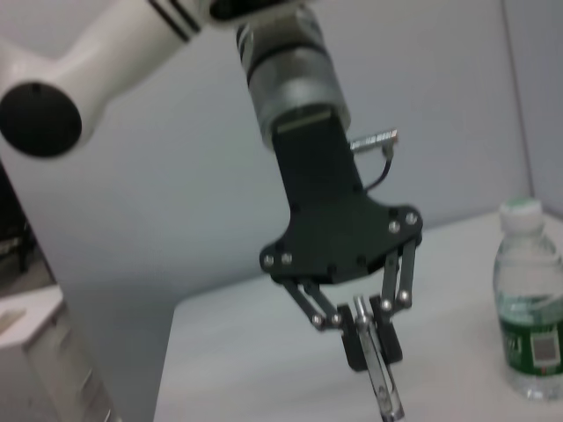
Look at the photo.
Estimate the camera's range to the plain pale wall near (159, 221). Report lengths in cm. Round it. Just the number.

82

Estimate the camera's range to pixel (361, 292). Report lengths in cm. Round it. Just the number.

73

Estimate the camera's range to pixel (225, 391). Report lengths in cm. Round it. Just the number.

59

Estimate the camera's range to pixel (521, 100). Report lengths in cm. Round it. Just the number.

82

Estimate the camera's range to pixel (157, 173). Report lengths in cm. Round it. Just the number.

80

